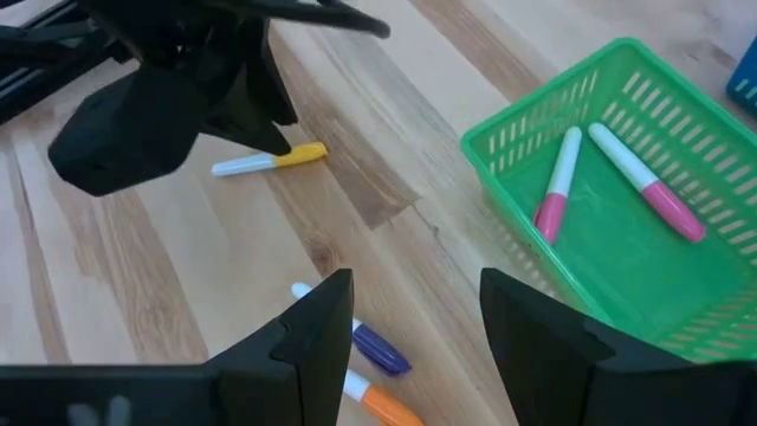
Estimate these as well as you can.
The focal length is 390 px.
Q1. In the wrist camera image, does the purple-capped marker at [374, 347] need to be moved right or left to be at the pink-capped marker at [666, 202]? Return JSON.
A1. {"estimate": "right"}

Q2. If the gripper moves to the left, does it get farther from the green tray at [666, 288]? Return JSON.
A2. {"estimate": true}

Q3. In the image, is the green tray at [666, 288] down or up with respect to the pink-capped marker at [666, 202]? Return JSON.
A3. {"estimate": "down"}

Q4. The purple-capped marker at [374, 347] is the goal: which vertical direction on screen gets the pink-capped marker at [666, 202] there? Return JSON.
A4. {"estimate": "down"}

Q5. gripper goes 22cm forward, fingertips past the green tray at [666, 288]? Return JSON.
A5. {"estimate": true}

